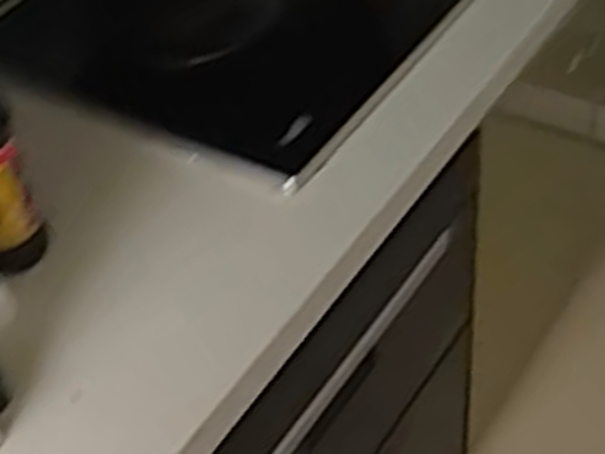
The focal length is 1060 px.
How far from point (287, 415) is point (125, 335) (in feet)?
0.66

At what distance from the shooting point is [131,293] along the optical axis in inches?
34.72

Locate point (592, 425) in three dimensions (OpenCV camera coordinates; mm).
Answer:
(482, 330, 1777)

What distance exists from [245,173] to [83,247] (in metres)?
0.16

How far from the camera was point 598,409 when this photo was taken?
1.80m

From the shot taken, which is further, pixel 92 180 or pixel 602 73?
pixel 602 73

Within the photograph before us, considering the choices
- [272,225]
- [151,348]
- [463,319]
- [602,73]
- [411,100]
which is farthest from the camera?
[602,73]

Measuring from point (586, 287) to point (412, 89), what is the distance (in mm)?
1099

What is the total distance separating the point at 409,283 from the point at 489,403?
2.381ft

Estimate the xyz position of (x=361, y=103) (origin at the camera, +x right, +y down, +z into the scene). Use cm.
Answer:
(5.6, -11.7, 100.3)

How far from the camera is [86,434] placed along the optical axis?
78.3cm

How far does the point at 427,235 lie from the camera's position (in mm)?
1123

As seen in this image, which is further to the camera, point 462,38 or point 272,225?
point 462,38

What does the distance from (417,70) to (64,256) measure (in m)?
0.39

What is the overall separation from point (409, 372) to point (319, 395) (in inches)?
10.35

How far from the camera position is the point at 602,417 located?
1.80 m

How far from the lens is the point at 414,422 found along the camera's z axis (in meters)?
1.33

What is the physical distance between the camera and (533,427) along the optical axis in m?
1.76

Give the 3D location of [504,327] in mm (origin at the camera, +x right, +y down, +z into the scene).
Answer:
(347, 172, 1834)

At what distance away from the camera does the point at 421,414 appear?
4.378ft

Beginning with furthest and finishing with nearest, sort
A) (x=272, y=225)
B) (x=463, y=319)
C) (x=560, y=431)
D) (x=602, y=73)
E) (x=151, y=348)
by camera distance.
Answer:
(x=602, y=73) > (x=560, y=431) > (x=463, y=319) > (x=272, y=225) > (x=151, y=348)

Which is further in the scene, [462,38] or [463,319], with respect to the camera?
[463,319]

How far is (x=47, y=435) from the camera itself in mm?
784
